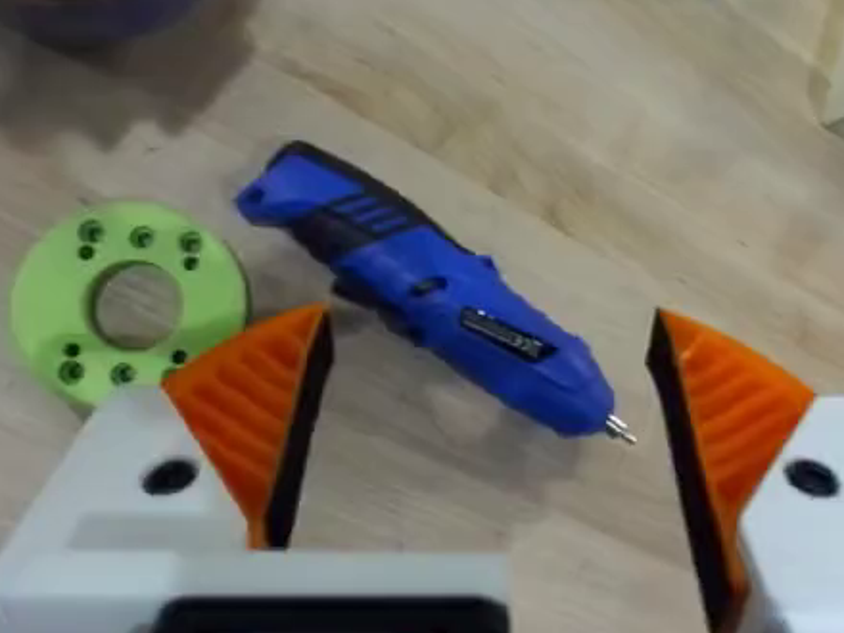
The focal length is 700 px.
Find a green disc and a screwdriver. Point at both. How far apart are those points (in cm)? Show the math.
Green disc: at (133, 304), depth: about 31.4 cm
Screwdriver: at (428, 304), depth: about 31.2 cm
Offset in the image plane: about 13.2 cm
Depth offset = 31.4 - 31.2 = 0.2 cm
Distance = sqrt(offset in the image plane^2 + depth offset^2) = sqrt(13.2^2 + 0.2^2) = 13.2 cm
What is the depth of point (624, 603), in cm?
37.8
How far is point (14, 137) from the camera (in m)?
0.306
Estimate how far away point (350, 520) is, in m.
0.336
